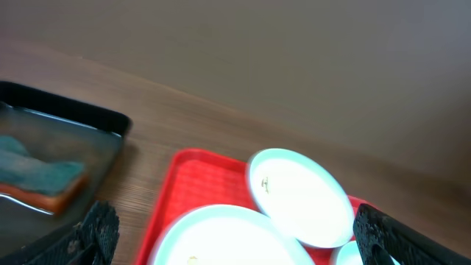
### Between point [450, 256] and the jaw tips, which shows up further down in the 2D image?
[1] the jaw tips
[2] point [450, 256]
2

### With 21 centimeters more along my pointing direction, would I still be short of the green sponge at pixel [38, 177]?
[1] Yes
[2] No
2

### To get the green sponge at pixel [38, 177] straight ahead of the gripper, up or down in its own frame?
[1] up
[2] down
2

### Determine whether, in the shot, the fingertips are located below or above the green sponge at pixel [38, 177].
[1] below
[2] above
1

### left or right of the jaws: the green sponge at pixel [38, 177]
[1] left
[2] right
1

